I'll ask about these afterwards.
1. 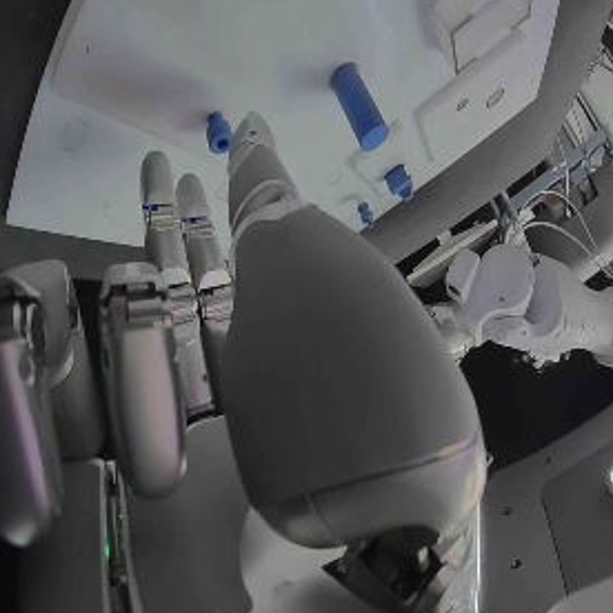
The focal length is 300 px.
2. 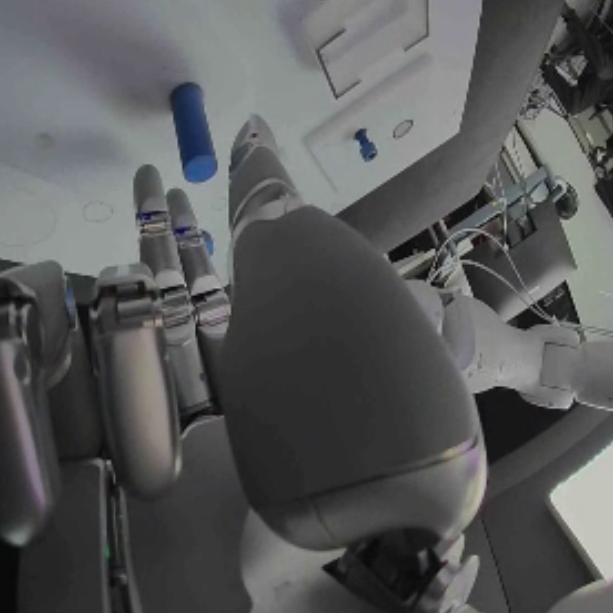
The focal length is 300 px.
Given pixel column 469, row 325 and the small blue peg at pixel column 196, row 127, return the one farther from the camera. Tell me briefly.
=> Farther: pixel column 469, row 325
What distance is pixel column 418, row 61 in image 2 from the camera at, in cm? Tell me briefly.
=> Estimated at 17.8 cm.
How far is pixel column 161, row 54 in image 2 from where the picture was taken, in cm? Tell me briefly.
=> 9.5 cm from the camera.
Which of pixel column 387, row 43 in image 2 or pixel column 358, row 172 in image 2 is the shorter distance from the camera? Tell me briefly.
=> Pixel column 387, row 43 in image 2 is closer.
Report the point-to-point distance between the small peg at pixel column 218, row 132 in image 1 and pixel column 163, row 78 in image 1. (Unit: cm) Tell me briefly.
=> roughly 3.3 cm
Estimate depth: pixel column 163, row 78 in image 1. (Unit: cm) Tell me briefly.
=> Pixel column 163, row 78 in image 1 sits about 9.9 cm away.
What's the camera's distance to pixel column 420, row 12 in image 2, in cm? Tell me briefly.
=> That's 12.1 cm.
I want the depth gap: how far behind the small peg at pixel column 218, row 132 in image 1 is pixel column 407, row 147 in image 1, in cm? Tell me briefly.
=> 12.9 cm.
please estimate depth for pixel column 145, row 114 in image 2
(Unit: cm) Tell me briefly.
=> 11.8 cm.
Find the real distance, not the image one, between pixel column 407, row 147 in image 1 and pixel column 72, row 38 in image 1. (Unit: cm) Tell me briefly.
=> Roughly 26.3 cm in a straight line.
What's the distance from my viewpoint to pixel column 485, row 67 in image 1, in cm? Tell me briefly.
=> Around 18.5 cm.
